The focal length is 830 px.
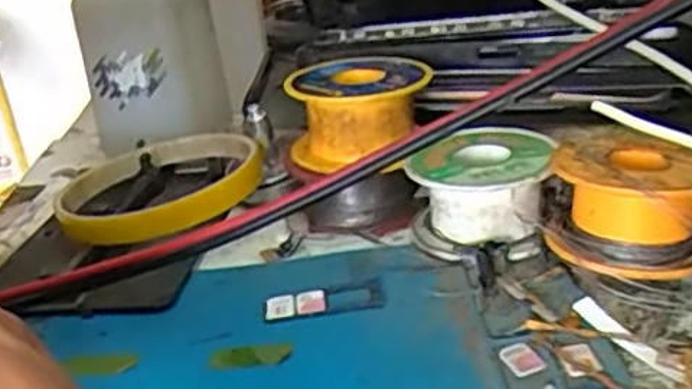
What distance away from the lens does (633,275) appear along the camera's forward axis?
250 millimetres

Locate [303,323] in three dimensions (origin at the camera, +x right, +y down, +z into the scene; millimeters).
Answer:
(-13, 40, 256)

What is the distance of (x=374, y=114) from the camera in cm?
29.6

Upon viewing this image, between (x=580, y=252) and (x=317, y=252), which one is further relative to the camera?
(x=317, y=252)

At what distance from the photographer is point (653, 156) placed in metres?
0.268

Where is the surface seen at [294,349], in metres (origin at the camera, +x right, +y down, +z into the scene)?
(-0.015, 0.046, 0.243)

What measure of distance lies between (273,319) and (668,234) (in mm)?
123

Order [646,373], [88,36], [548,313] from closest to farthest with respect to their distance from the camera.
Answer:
[646,373], [548,313], [88,36]

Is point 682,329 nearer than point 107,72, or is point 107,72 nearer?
point 682,329

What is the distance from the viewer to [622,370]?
0.219 m

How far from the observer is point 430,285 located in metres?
0.270

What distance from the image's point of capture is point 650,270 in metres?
0.249

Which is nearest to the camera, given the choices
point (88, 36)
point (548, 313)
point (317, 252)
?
point (548, 313)

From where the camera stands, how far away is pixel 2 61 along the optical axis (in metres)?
1.409

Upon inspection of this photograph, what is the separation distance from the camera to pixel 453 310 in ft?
0.834

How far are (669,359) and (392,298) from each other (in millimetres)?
84

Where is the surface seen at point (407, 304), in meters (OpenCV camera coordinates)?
(0.019, 0.035, 0.261)

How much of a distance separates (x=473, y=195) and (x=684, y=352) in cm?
8.1

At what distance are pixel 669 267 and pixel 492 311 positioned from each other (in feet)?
0.178

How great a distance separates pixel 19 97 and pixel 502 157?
4.278ft

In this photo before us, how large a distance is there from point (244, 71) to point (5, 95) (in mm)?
1118

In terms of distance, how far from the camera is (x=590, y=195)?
0.827 feet

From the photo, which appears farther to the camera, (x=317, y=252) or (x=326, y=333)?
(x=317, y=252)
